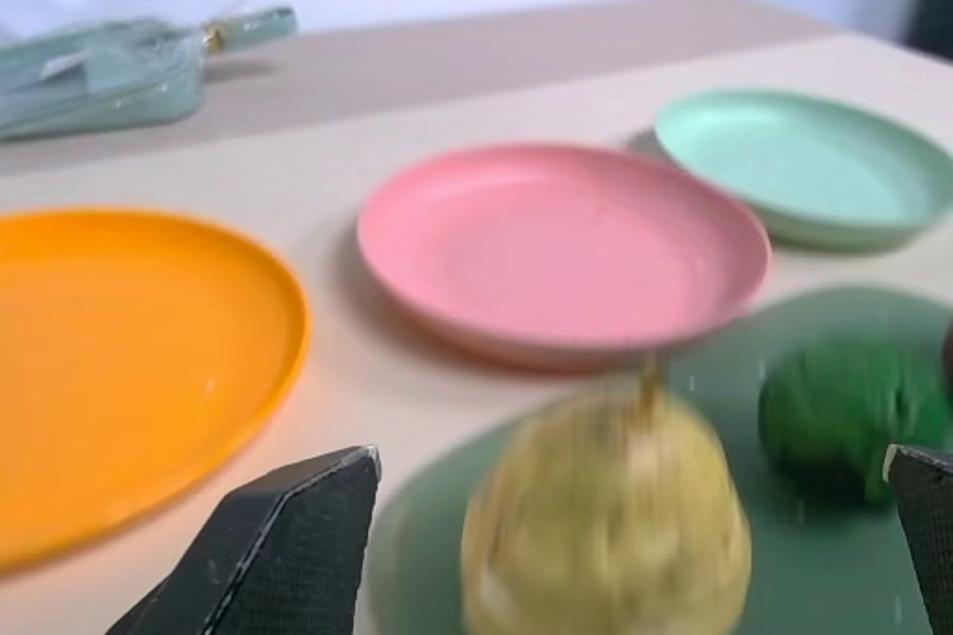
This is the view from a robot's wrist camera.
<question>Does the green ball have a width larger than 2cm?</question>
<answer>yes</answer>
